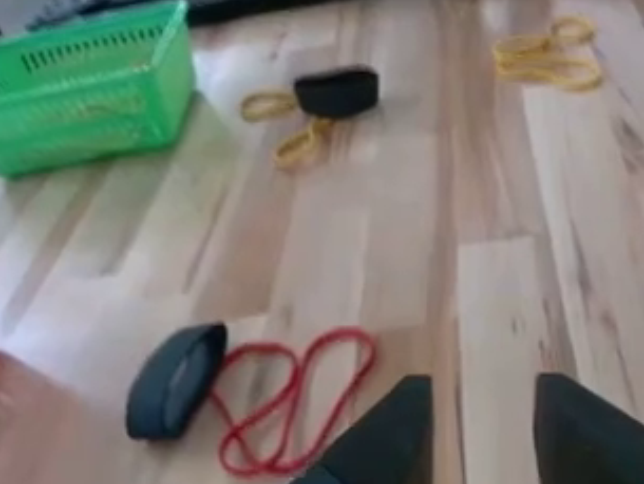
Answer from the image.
In the real scene, point column 83, row 182 and point column 250, row 5 are separated by 0.248 metres, point to point.
The distance between the camera and point column 165, row 447 comes out to 0.275 metres.
Of point column 22, row 58 and point column 110, row 438, the more remote from the camera is point column 22, row 58.
Depth-wise, of point column 638, row 98 and point column 96, row 1, the nearer is point column 638, row 98.
Along the camera's viewing axis, point column 83, row 182 is 0.466 metres out.
The camera is separated from point column 250, row 5 by 0.625 metres.
The distance of point column 96, row 1 from point column 22, row 58 is about 0.189 metres.
distance from point column 638, row 98 to point column 110, row 438 is roughly 0.321 metres
